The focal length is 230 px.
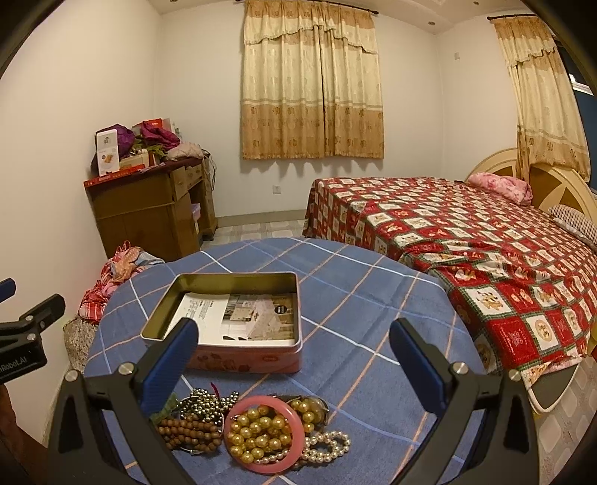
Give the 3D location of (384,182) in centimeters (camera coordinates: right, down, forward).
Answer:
(60.9, -46.9, 135.9)

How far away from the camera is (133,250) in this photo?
106.9 centimetres

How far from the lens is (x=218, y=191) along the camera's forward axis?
2233mm

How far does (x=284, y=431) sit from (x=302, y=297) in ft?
0.764

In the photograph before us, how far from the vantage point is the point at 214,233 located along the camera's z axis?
2210 mm

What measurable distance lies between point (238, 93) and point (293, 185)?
3.747ft

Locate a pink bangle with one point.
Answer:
[265, 434]

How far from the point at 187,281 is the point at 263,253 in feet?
0.612

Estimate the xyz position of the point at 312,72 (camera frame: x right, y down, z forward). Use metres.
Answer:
(0.208, -1.789, 1.727)

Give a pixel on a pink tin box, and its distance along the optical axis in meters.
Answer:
(238,328), 0.303 meters

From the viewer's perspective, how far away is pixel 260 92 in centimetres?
177.5

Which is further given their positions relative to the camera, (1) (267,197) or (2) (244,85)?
(1) (267,197)

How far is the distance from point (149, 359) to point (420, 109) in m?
3.053

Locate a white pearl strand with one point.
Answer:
(328, 444)

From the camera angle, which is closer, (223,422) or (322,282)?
(223,422)

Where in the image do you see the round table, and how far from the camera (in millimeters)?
[355,291], 371 millimeters

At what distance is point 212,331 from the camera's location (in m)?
0.299

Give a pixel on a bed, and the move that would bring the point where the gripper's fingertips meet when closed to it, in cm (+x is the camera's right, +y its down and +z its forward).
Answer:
(466, 238), offset (49.2, -8.0, 37.7)

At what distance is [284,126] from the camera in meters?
1.958

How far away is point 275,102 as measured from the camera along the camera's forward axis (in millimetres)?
1847

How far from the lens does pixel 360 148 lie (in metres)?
2.152

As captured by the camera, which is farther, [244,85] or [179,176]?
[244,85]
